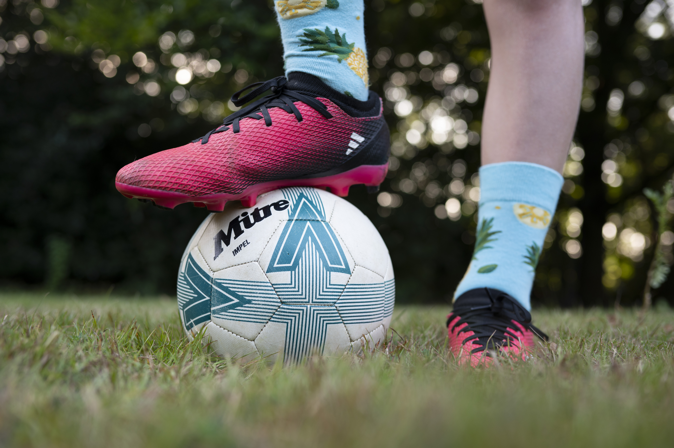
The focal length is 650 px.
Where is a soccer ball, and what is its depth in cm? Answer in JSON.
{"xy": [287, 278], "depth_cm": 61.0}
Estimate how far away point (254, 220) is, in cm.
63.9
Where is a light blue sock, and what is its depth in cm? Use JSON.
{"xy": [511, 226], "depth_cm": 68.8}
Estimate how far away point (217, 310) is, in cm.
62.7
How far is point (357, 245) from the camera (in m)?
0.649
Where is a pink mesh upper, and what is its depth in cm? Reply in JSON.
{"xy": [252, 152], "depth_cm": 63.1}
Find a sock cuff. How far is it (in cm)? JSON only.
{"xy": [520, 184], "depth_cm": 68.4}
